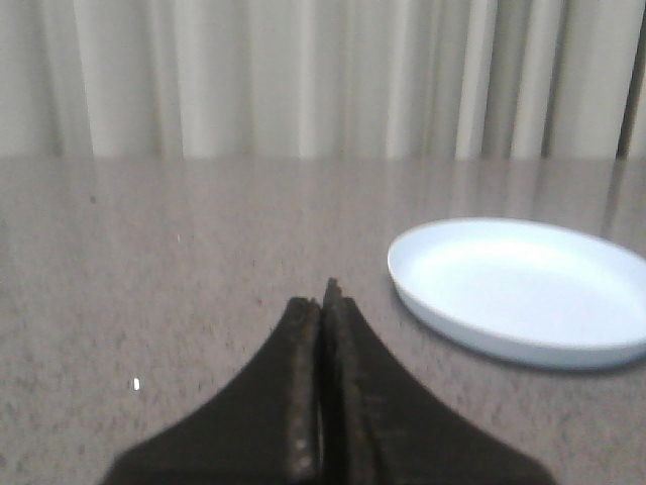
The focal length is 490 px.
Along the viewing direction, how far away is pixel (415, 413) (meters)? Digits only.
0.072
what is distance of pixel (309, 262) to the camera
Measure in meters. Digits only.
0.402
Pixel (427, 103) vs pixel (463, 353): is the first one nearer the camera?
no
